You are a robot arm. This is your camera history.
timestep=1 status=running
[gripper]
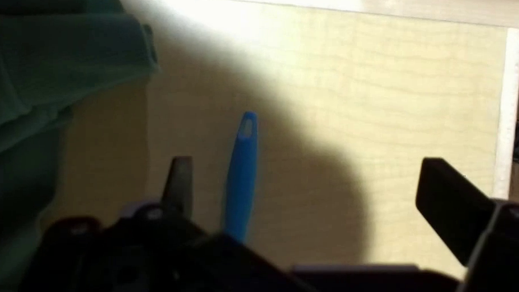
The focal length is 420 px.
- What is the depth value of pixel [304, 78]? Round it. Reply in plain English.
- Looks like 24 centimetres.
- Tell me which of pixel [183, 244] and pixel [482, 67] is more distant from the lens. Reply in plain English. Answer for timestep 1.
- Pixel [482, 67] is farther.
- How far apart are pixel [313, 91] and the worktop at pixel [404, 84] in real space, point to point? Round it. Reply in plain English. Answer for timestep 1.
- 6 centimetres or so.
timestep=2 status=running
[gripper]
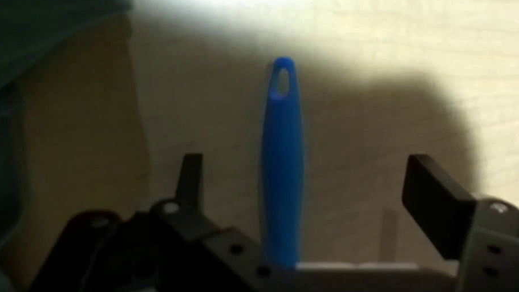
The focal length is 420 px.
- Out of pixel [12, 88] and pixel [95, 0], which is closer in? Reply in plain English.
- Pixel [95, 0].
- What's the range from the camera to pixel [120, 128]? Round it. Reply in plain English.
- 15 centimetres or so.
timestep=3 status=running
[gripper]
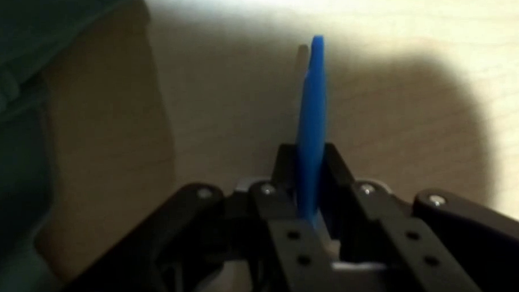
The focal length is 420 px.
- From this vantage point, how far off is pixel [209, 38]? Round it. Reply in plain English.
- The camera is 16 centimetres from pixel [209, 38].
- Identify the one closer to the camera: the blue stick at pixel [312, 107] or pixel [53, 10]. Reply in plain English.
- Pixel [53, 10] is the nearer one.
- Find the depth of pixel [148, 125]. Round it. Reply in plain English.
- Estimated at 16 centimetres.
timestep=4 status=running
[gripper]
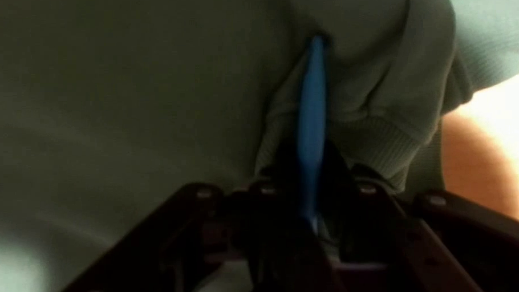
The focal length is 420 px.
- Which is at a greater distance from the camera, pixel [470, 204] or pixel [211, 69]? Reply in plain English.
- I think pixel [211, 69].
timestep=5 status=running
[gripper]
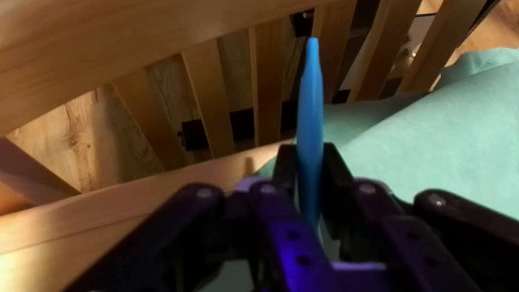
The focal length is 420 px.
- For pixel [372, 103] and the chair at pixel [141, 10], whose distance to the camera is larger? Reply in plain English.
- The more distant is pixel [372, 103].
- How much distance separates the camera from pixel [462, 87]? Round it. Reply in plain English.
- 22 centimetres.
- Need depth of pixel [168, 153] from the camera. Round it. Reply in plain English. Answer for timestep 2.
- Depth: 16 centimetres.
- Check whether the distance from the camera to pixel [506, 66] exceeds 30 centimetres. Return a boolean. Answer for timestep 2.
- False
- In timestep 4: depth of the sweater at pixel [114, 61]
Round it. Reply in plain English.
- Approximately 15 centimetres.
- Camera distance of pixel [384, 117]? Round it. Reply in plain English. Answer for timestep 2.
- Depth: 18 centimetres.
